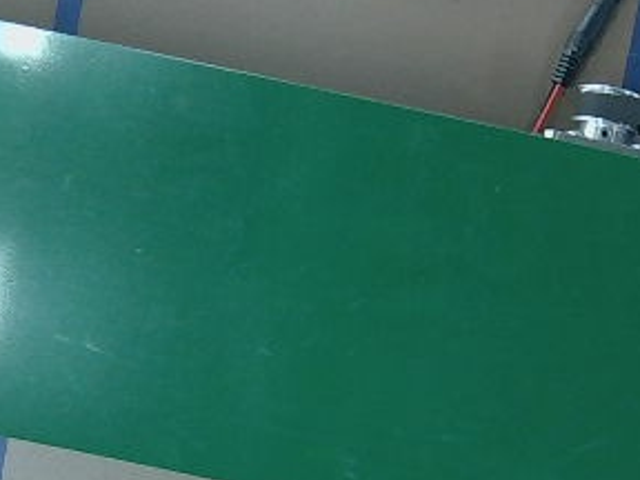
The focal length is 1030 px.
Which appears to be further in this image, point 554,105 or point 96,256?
point 554,105

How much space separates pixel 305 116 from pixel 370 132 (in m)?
0.024

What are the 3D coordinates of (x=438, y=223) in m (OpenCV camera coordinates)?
(0.044, -0.006, 0.378)

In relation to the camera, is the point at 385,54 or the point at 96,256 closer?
the point at 96,256

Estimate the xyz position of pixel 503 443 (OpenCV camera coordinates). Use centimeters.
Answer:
(6.8, 7.5, 37.3)

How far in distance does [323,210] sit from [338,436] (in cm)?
8.4

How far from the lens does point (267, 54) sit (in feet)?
1.493

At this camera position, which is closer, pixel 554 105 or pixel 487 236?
pixel 487 236

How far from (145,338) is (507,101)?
0.182 meters

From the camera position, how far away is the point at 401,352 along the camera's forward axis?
0.379m

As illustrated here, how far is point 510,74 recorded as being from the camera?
444mm

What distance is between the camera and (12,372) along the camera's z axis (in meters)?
0.394

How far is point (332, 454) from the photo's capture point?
1.247ft

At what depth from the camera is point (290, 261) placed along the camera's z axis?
0.384m

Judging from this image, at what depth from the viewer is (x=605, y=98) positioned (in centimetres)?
39.3

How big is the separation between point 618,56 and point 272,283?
0.597 ft

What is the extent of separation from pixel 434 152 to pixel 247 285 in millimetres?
84

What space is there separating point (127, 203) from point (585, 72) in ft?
0.652

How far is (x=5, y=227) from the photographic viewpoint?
1.300ft

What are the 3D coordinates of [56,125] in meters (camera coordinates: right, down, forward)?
(-0.094, -0.041, 0.395)

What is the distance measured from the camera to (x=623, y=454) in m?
0.368
